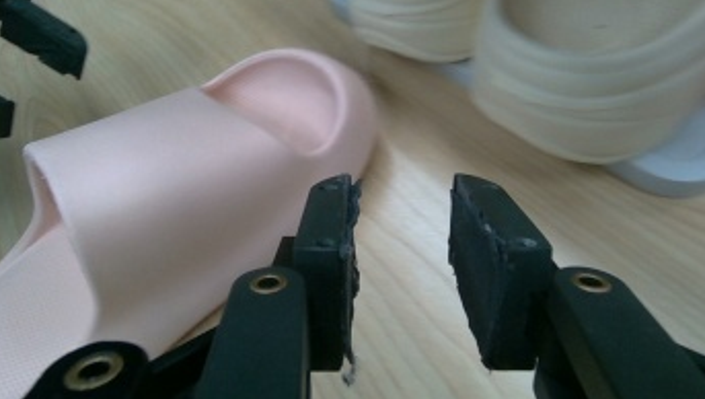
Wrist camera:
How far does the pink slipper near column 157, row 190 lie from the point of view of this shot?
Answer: 166 mm
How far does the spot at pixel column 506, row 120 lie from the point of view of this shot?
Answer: 175 mm
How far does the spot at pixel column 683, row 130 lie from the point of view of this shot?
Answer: 173 mm
